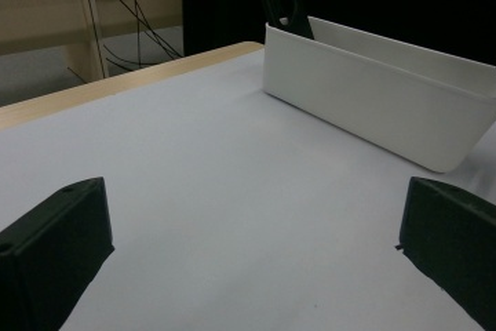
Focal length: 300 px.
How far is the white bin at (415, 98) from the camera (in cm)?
33.2
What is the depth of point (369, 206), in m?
0.29
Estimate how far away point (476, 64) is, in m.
0.34
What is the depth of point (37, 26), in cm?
136.3
